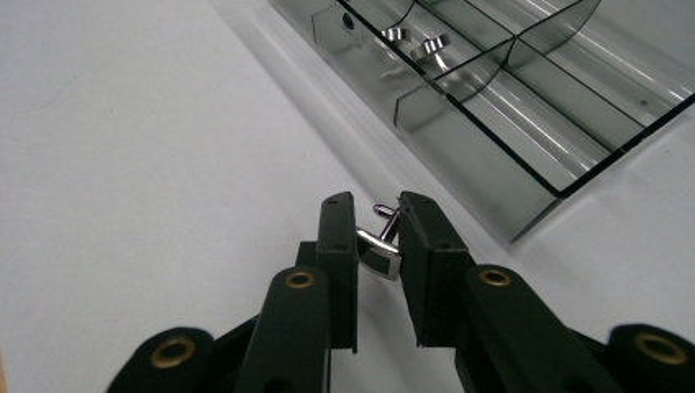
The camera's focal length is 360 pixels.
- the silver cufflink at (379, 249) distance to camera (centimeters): 9
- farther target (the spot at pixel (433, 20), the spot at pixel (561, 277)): spot at pixel (433, 20)
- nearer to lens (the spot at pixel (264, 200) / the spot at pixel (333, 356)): spot at pixel (333, 356)
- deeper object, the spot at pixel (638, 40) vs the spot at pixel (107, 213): spot at pixel (638, 40)
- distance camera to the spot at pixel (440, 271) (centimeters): 7
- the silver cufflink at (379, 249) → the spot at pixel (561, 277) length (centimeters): 7
